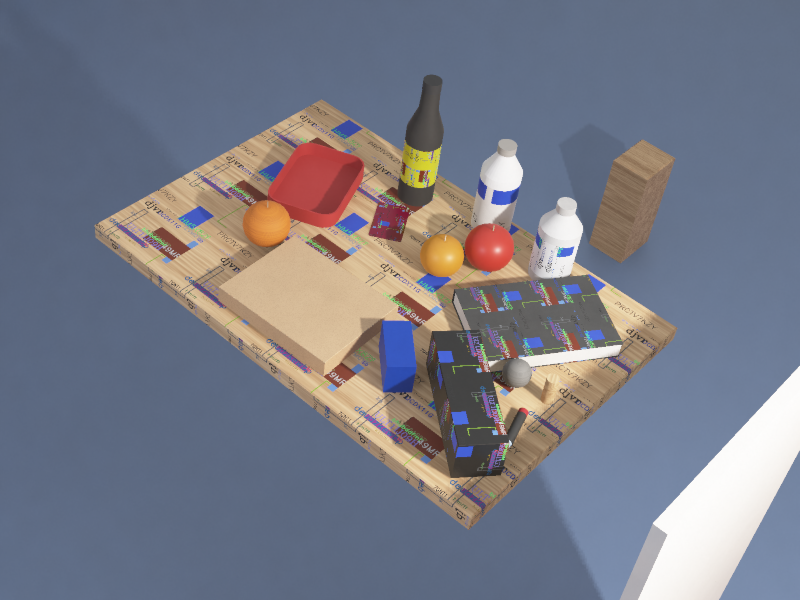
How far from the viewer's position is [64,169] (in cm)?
346.9

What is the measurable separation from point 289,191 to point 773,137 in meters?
2.341

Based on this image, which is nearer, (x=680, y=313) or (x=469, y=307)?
(x=469, y=307)

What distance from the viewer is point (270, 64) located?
3.926 m

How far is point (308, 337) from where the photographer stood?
1.807 metres

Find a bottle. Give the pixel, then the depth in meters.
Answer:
[422,147], 1.998 meters

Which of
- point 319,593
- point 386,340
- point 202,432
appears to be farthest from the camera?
point 202,432

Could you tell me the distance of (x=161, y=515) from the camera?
271.1 centimetres

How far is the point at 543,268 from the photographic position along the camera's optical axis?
6.431ft

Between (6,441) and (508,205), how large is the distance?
4.572ft

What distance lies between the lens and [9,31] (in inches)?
153.33

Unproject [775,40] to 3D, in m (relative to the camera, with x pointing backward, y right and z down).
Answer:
(-4.362, 1.299, -0.897)

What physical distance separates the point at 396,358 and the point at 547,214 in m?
0.355

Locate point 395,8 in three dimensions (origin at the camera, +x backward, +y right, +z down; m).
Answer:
(-4.234, -0.015, -0.978)

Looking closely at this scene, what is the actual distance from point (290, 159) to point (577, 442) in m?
1.218

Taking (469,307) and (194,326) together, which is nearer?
(469,307)

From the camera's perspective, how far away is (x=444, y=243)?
1.934 meters

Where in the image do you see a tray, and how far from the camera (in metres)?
(317, 184), 2.091 metres

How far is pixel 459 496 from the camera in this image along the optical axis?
1676mm
